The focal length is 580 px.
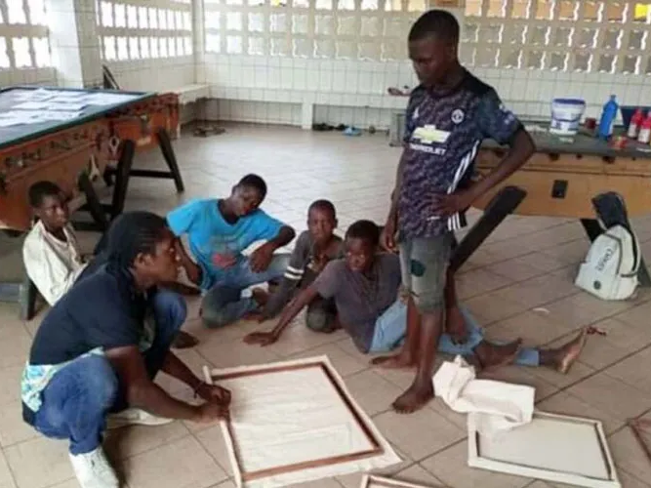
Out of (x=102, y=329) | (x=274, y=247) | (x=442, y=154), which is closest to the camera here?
(x=102, y=329)

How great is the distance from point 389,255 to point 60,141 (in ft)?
5.19

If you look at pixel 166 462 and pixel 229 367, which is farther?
pixel 229 367

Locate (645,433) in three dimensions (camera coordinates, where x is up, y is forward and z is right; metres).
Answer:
(-0.64, 1.94, 1.08)

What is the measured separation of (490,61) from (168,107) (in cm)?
430

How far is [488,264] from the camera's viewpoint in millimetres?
3418

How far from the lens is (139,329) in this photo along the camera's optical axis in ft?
5.17

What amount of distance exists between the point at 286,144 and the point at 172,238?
5083 mm

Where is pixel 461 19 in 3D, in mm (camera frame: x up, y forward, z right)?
(2595, 6686, 1566)

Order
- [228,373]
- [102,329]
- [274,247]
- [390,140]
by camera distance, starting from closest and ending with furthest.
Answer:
[102,329] < [228,373] < [274,247] < [390,140]

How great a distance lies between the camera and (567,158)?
2.87 m

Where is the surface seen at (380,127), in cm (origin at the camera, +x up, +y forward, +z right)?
(154, 767, 72)

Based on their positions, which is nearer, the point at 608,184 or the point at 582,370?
the point at 582,370

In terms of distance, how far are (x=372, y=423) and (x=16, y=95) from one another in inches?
117

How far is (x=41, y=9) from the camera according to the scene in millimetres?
4507

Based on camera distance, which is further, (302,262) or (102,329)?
(302,262)

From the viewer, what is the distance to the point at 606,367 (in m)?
2.35

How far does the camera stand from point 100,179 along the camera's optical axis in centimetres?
425

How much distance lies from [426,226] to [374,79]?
5541 mm

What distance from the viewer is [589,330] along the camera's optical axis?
104 inches

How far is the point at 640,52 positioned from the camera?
6724 millimetres

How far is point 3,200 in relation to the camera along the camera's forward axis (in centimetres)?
221

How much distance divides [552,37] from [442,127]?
5.83 metres
